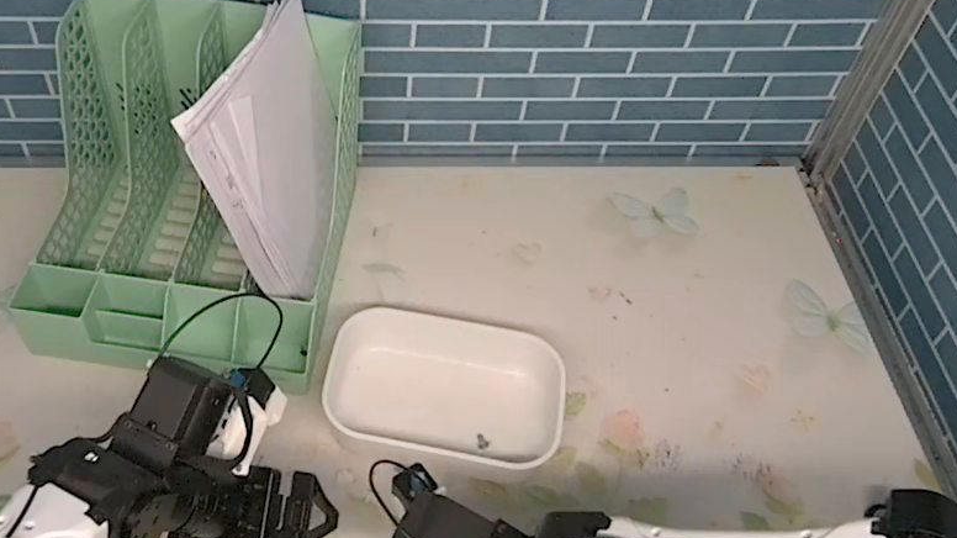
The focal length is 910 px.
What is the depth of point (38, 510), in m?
0.554
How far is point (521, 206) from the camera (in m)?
1.183
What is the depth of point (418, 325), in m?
0.999
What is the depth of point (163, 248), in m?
1.150
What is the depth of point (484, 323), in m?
1.004
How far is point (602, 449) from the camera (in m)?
0.969
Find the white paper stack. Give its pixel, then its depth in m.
(262, 140), 0.927 m
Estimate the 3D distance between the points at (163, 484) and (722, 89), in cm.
89.5
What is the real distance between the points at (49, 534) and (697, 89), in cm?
97.3
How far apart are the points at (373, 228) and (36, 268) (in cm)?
40.9
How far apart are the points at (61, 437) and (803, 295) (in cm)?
88.2
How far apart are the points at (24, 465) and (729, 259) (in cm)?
86.3
